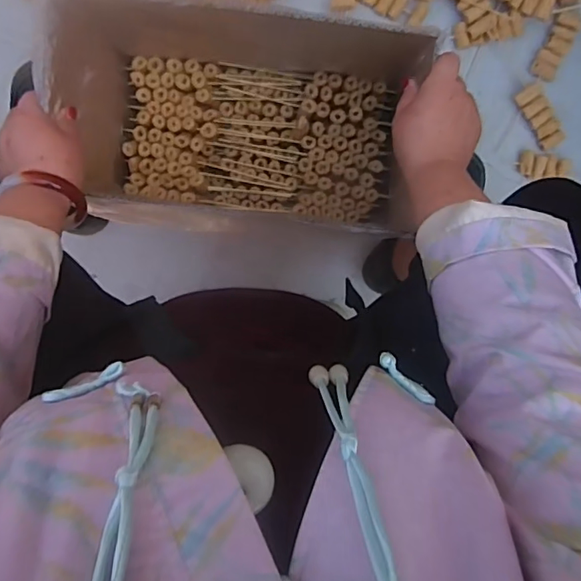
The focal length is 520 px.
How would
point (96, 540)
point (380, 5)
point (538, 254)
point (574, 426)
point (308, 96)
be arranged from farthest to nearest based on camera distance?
point (380, 5), point (308, 96), point (538, 254), point (574, 426), point (96, 540)

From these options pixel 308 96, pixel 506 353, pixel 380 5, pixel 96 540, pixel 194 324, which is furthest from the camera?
pixel 380 5

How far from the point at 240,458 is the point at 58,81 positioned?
1.390 feet

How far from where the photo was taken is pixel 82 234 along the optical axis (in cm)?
80.1

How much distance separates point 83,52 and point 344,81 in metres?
0.306

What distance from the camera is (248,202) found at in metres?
0.704

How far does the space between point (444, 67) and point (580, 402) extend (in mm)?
321

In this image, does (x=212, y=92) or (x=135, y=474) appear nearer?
(x=135, y=474)

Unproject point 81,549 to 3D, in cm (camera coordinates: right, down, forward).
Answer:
(-8.2, 10.1, 20.6)

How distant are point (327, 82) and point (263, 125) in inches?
4.07

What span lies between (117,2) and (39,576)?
1.532 feet

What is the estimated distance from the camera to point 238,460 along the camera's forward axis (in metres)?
0.248

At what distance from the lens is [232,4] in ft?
2.495

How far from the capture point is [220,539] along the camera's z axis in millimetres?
214

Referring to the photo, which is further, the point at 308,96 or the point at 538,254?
the point at 308,96

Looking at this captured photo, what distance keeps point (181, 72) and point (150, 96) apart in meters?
0.051

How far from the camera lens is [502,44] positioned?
757 mm

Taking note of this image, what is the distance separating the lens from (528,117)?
2.535 ft

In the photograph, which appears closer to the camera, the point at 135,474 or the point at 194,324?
the point at 135,474

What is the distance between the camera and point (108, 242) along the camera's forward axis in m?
0.814

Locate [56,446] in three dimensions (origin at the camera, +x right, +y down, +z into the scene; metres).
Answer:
(-0.108, 0.072, 0.244)

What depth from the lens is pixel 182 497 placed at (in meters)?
0.227

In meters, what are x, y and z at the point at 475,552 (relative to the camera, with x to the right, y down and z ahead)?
(0.077, 0.109, 0.215)
